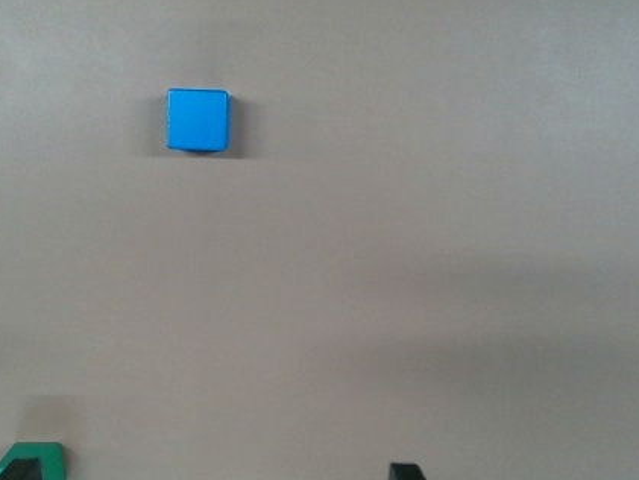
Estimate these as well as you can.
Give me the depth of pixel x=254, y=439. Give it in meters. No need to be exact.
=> around 0.59 meters
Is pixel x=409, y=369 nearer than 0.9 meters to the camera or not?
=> yes
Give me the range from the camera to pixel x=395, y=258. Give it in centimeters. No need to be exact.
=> around 57 centimeters
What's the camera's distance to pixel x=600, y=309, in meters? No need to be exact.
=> around 0.60 meters
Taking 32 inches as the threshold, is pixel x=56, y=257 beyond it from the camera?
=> no
